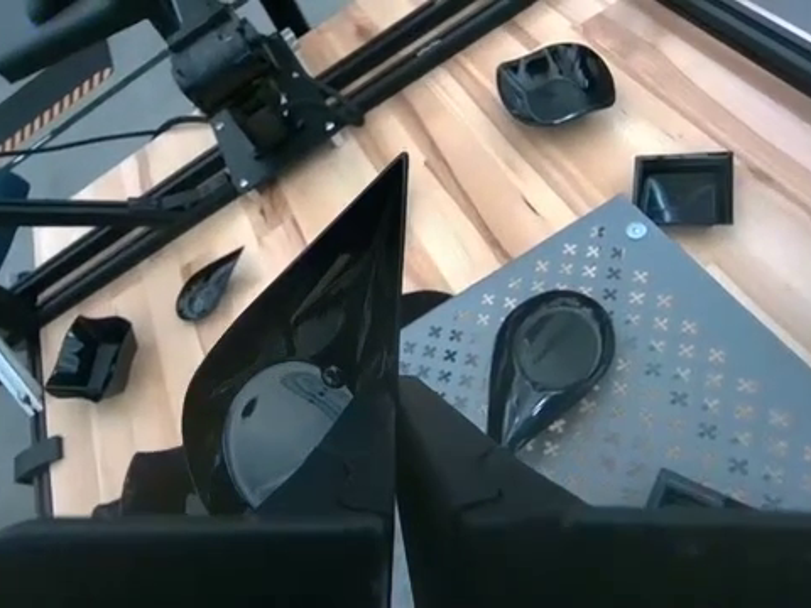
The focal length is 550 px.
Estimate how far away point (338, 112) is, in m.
0.557
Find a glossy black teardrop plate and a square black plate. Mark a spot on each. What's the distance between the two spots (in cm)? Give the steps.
Glossy black teardrop plate: at (201, 294), depth ~ 54.4 cm
Square black plate: at (683, 188), depth ~ 39.7 cm
Gap across the image ~ 39.4 cm
Depth gap = 54.4 - 39.7 = 14.7 cm
Total distance = sqrt(gap across the image**2 + depth gap**2) = sqrt(39.4**2 + 14.7**2) = 42.1 cm
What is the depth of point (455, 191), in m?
0.488
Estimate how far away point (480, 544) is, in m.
0.057
